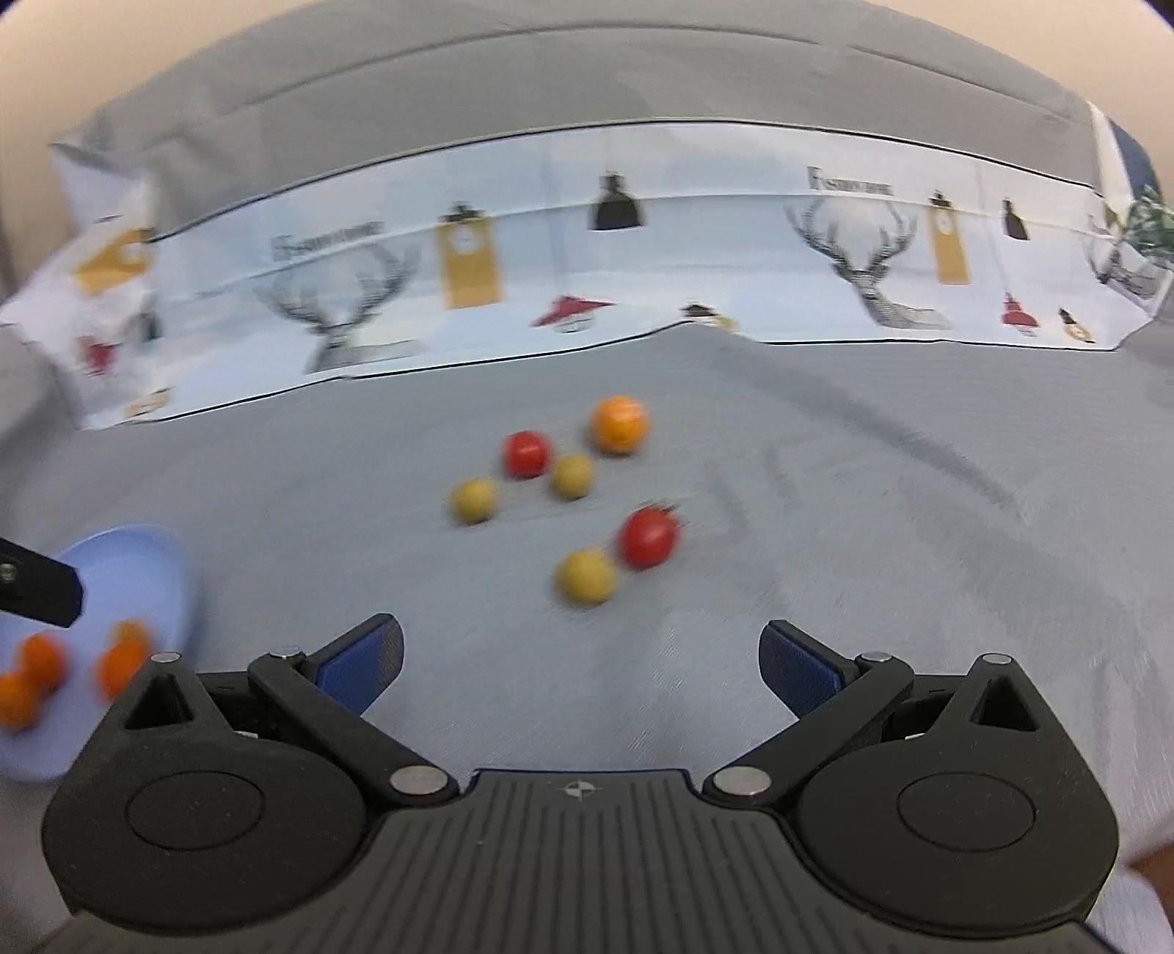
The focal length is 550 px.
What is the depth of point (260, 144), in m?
0.444
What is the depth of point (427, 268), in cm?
54.8
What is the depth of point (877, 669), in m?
0.082
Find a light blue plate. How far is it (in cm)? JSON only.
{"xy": [136, 571], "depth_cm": 27.0}
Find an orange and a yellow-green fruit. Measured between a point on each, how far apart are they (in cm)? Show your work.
Orange: at (621, 419), depth ≈ 35.1 cm
Yellow-green fruit: at (588, 571), depth ≈ 26.5 cm
Difference across the image ≈ 8.8 cm
Depth difference = 35.1 - 26.5 = 8.6 cm
Distance = sqrt(difference across the image^2 + depth difference^2) = sqrt(8.8^2 + 8.6^2) = 12.3 cm
